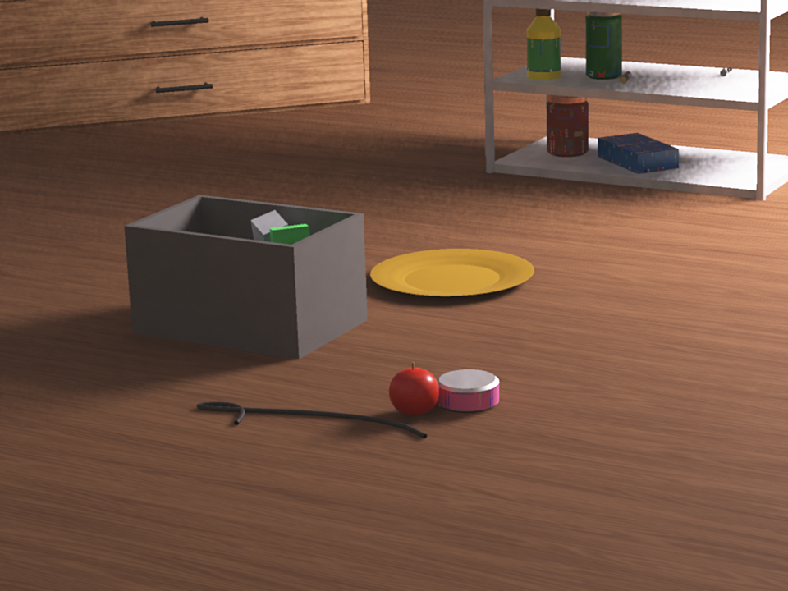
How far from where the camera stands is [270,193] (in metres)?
3.871

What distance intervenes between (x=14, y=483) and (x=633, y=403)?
82.6 centimetres

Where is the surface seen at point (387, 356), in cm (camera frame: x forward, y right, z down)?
(292.6, -0.9, 8.9)

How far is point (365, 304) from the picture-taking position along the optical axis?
308.3cm

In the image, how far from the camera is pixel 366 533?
232.7 centimetres

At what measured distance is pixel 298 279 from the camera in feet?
9.514

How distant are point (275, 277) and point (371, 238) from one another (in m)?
0.649

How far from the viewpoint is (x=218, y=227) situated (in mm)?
3174

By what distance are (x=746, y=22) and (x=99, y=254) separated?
2589 millimetres

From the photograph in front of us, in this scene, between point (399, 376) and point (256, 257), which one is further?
point (256, 257)

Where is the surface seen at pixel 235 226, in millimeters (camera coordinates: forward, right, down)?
(3157, -250, -109)

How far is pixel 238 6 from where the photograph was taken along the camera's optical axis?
14.738 ft

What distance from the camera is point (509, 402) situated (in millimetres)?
2727

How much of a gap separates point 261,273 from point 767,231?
1.028 metres

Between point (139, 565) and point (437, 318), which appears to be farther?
point (437, 318)

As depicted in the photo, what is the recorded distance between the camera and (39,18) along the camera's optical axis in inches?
172.56
